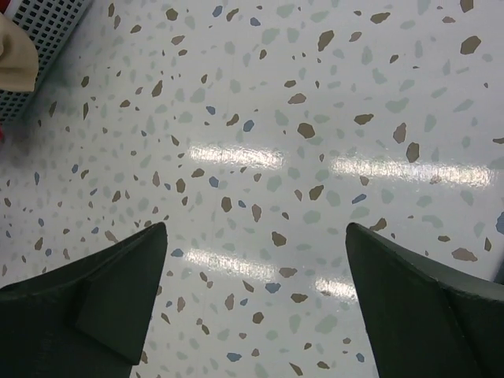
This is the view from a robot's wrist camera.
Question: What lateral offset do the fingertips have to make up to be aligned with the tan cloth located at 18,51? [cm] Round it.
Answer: Left: 30 centimetres

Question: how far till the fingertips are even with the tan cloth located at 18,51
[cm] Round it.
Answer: Approx. 30 centimetres

